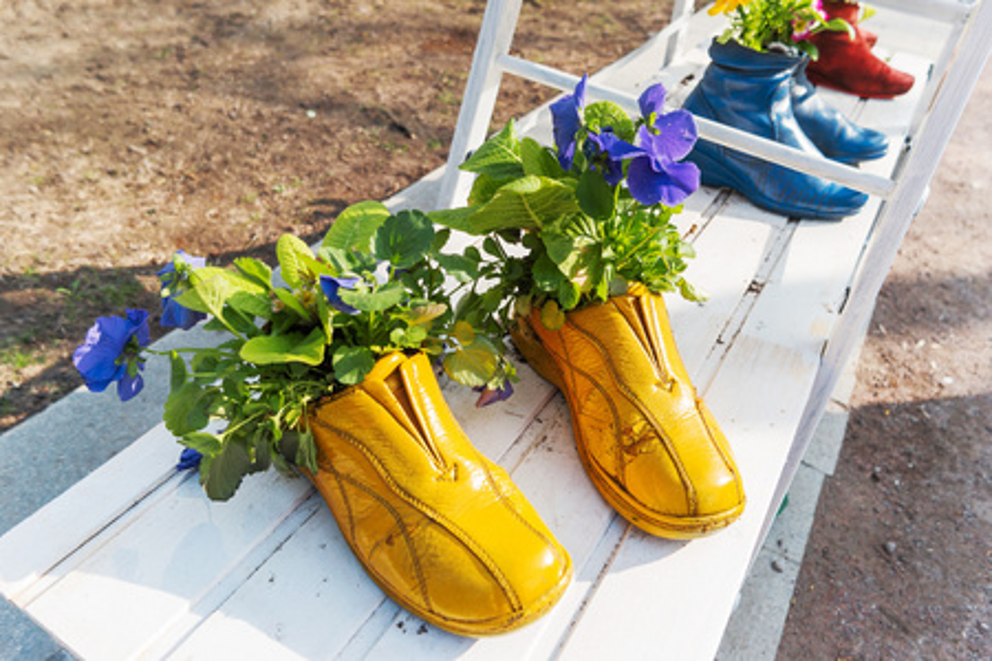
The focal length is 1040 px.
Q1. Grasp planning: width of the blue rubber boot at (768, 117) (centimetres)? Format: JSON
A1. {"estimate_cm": 11.2}

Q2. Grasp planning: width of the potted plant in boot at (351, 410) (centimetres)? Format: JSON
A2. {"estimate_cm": 22.8}

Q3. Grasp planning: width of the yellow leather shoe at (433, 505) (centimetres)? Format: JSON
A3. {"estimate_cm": 10.6}

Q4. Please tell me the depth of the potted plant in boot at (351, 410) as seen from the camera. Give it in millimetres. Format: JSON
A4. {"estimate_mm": 688}

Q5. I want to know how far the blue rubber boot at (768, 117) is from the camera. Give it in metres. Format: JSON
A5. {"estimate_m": 1.077}

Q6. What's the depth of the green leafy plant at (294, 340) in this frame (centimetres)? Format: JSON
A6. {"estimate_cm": 68.6}

